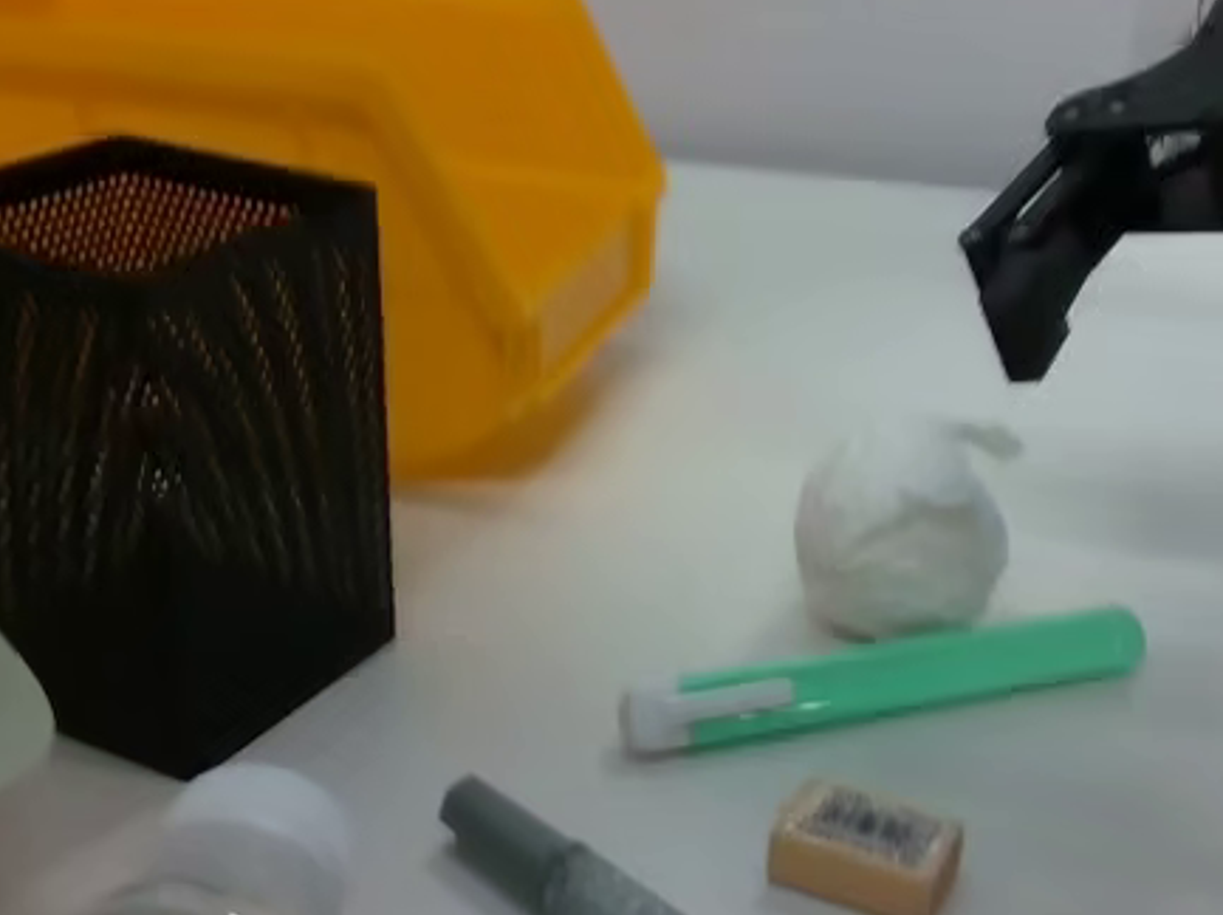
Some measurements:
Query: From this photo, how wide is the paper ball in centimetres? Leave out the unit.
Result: 5
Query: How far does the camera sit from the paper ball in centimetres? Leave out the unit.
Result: 38
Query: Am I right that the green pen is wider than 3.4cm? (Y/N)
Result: N.
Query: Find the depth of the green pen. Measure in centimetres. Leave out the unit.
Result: 38
